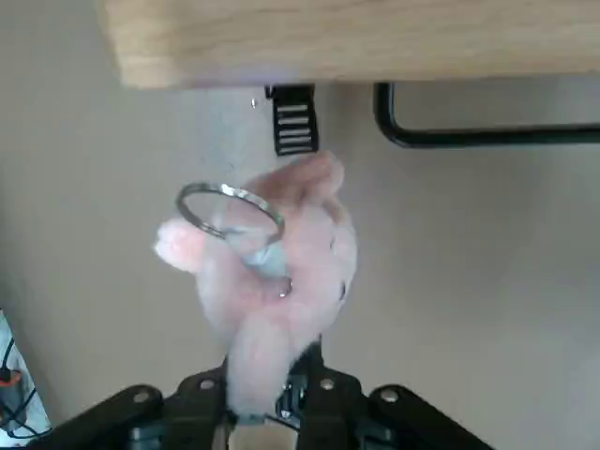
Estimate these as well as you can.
In this photo, of point 445,156 and point 393,139, the more distant one is point 445,156.
Relative to the camera, point 97,143 sits at a depth of 0.404 meters.
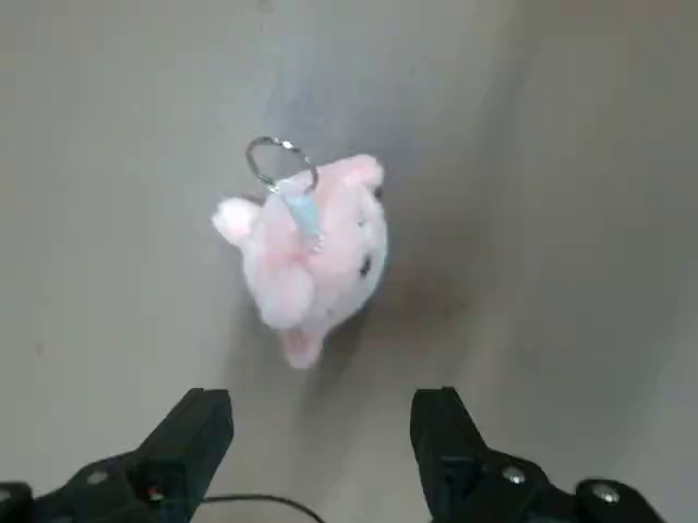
Relative to the camera, point 673,430 sits at a depth of 0.286 meters.
